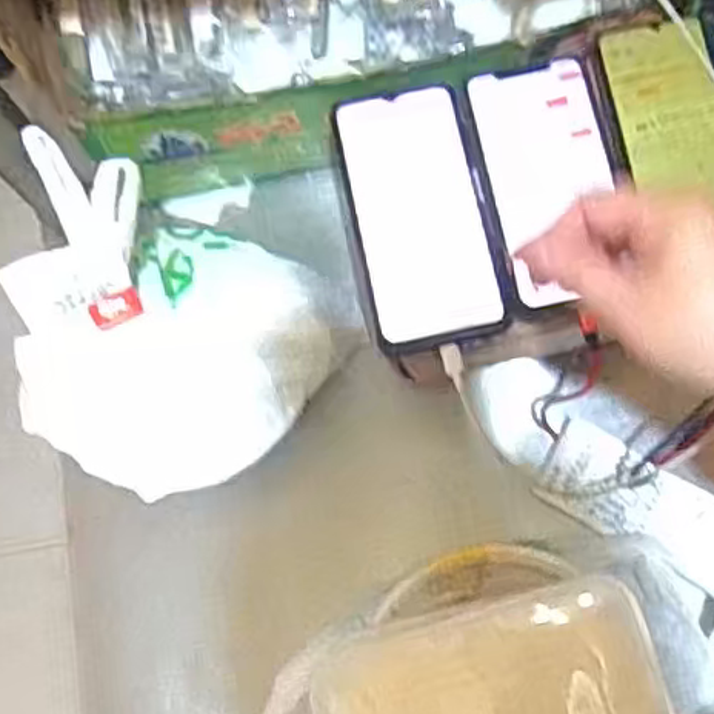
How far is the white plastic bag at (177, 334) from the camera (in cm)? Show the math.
Opposite edges: (22, 143), (336, 339)
Real span across the line of sight ≈ 21.2 cm
Apparent span = √((336 − 22)² + (339 − 143)²) = 370 px
Focal length ≈ 900 px
Distance = focal length × real span ÷ apparent span = 900 × 21.2 ÷ 370 = 51.6 cm
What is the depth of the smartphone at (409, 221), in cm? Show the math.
Opposite edges: (387, 95), (443, 346)
Real span across the line of sight ≈ 15.2 cm
Apparent span = √((443 − 387)² + (346 − 95)²) = 257 px
Distance = focal length × real span ÷ apparent span = 900 × 15.2 ÷ 257 = 53.2 cm
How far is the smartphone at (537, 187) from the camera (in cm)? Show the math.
Opposite edges: (510, 73), (567, 303)
Real span across the line of sight ≈ 13.7 cm
Apparent span = √((567 − 510)² + (303 − 73)²) = 237 px
Distance = focal length × real span ÷ apparent span = 900 × 13.7 ÷ 237 = 52.0 cm
